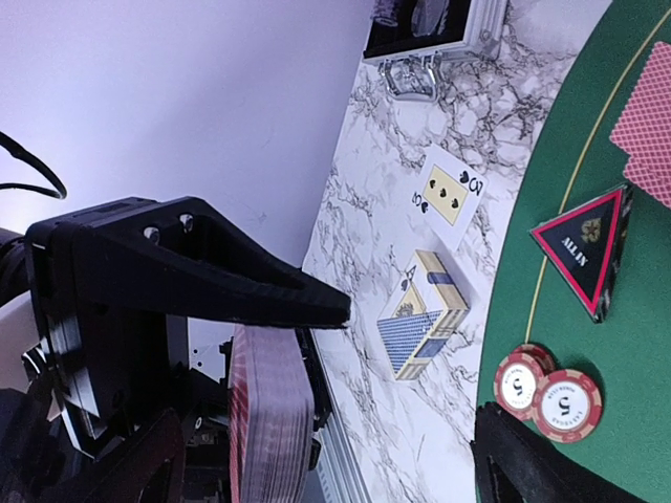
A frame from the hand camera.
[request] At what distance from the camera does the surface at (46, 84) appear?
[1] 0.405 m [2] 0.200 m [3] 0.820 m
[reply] [1] 0.405 m
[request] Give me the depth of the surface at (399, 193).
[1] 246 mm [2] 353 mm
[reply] [2] 353 mm
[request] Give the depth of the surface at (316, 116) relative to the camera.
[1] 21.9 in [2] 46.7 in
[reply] [1] 21.9 in
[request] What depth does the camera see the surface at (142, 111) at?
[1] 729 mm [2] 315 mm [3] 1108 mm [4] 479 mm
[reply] [4] 479 mm
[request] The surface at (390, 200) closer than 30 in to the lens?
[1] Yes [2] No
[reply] [1] Yes
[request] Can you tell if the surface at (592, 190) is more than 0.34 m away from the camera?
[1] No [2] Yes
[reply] [1] No
